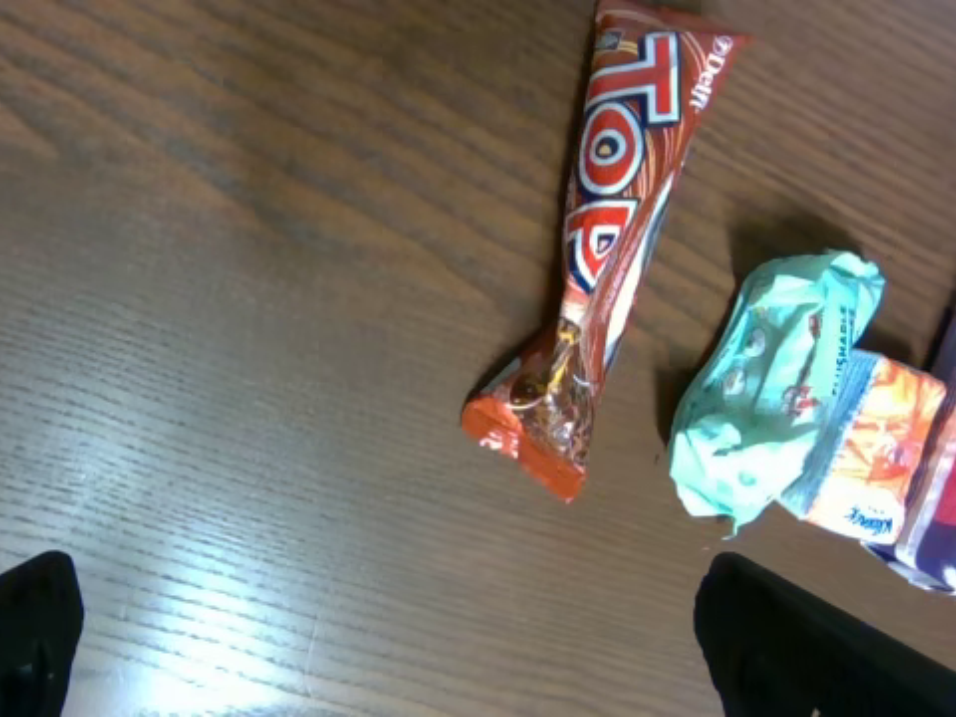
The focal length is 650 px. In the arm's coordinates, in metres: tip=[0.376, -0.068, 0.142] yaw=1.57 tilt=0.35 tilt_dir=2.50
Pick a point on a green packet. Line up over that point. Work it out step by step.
Green packet: pixel (755, 405)
Where the gripper would land: (300, 382)
Error right in the picture ~ 0.166 m
Error up in the picture ~ -0.007 m
Picture right, in the arm's axes = (cos(yaw), sin(yaw)) = (cos(1.57), sin(1.57)) = (0.001, 1.000)
Picture up, in the arm's axes = (-sin(yaw), cos(yaw)) = (-1.000, 0.001)
Move = error right * picture right + error up * picture up = 0.166 * (0.001, 1.000) + (-0.007) * (-1.000, 0.001) = (0.007, 0.166) m
Goal = tip + move = (0.376, -0.068) + (0.007, 0.166) = (0.383, 0.098) m
Length of the move = sqrt(0.007**2 + 0.166**2) = 0.166 m
Lined up before the move (within 0.02 m)? 0.166 >= 0.02, so no
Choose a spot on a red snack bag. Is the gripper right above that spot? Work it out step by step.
Red snack bag: pixel (664, 56)
Where the gripper would land: (300, 382)
Error right in the picture ~ 0.116 m
Error up in the picture ~ 0.112 m
Picture right, in the arm's axes = (cos(yaw), sin(yaw)) = (cos(1.57), sin(1.57)) = (0.001, 1.000)
Picture up, in the arm's axes = (-sin(yaw), cos(yaw)) = (-1.000, 0.001)
Move = error right * picture right + error up * picture up = 0.116 * (0.001, 1.000) + 0.112 * (-1.000, 0.001) = (-0.112, 0.116) m
Goal = tip + move = (0.376, -0.068) + (-0.112, 0.116) = (0.264, 0.048) m
Length of the move = sqrt((-0.112)**2 + 0.116**2) = 0.161 m
Lined up (within 0.02 m)? 0.161 >= 0.02, so no
